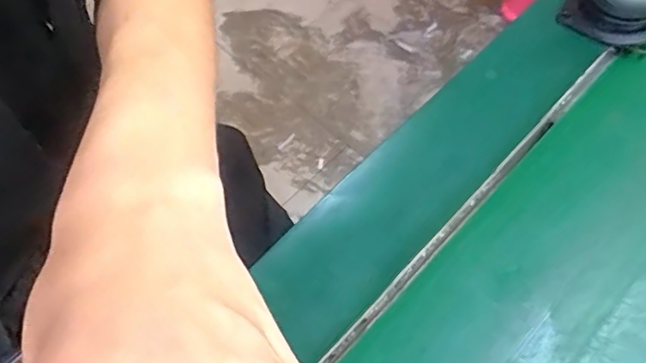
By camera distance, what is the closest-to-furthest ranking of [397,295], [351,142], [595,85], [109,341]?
[109,341], [397,295], [595,85], [351,142]

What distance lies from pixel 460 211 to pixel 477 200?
10 millimetres

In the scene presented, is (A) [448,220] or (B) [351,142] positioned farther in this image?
(B) [351,142]

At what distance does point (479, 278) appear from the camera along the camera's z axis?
0.794 feet

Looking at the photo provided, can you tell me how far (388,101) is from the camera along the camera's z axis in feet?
3.84

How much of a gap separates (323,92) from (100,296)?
109.1cm

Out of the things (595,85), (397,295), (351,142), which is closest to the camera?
(397,295)

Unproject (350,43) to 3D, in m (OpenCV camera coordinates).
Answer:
(0.064, -0.308, 1.282)

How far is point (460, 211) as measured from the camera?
26.4 cm

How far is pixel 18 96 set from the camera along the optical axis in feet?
0.95

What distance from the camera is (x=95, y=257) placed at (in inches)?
6.81

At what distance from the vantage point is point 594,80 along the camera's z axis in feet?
0.94

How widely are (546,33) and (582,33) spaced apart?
0.064ft

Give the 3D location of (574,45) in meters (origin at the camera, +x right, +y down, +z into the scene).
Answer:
(0.133, -0.072, 0.293)

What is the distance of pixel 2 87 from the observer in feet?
0.93

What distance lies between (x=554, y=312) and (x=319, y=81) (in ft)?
3.44

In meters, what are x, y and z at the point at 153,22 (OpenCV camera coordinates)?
(-0.078, -0.075, 0.280)

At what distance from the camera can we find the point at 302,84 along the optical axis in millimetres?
1247

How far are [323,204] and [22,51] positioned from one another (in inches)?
6.19

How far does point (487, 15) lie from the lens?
1.25 m

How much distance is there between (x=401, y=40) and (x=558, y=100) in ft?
3.38

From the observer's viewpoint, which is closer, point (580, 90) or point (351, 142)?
point (580, 90)
